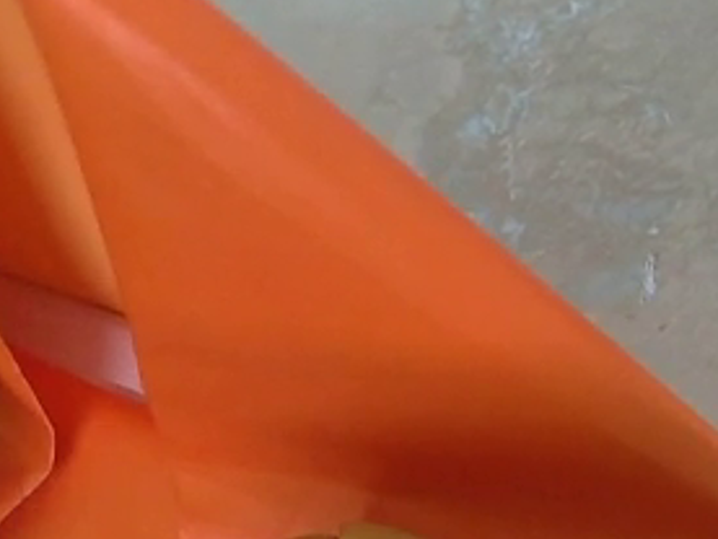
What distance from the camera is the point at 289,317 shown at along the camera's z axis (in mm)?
88

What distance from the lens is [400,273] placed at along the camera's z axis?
8.3 centimetres

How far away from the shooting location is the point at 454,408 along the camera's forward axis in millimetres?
90

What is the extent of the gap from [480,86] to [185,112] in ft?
0.704

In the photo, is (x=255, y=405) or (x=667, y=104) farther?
(x=667, y=104)

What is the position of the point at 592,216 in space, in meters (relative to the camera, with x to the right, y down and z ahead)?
(0.059, -0.014, 0.260)

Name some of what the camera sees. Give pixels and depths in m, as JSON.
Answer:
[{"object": "paper", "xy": [294, 296], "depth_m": 0.086}]

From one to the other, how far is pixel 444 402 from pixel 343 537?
0.048 ft

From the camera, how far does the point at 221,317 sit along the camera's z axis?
3.55 inches

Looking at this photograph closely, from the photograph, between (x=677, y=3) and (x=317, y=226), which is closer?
(x=317, y=226)

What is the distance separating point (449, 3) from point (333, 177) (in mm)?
231

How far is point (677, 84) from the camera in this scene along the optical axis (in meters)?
0.261

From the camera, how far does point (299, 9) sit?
32.4 centimetres

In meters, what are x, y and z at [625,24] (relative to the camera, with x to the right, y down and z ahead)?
(0.072, -0.066, 0.273)

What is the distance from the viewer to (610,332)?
249 millimetres

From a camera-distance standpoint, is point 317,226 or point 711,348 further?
point 711,348

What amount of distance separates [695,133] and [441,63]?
76 millimetres

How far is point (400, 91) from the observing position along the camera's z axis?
0.297m
